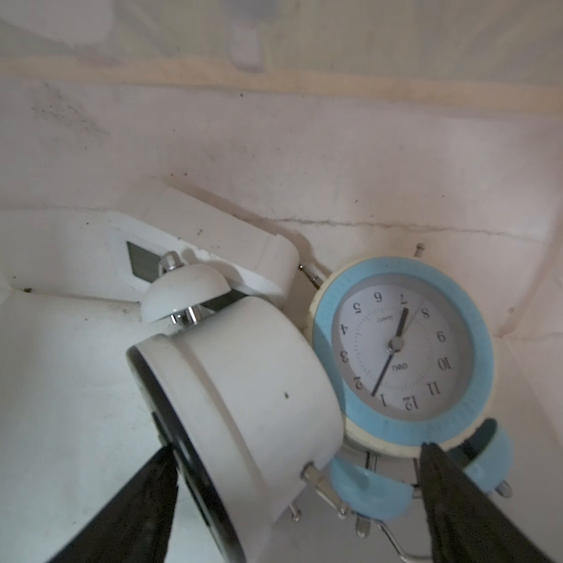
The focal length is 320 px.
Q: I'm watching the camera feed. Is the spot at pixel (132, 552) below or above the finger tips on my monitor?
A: below
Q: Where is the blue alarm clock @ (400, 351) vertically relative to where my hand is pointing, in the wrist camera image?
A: up 0.2 centimeters
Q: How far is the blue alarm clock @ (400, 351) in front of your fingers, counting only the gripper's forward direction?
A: 4.7 centimeters
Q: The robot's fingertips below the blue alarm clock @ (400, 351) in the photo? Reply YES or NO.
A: YES
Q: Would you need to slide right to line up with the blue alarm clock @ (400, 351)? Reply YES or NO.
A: YES
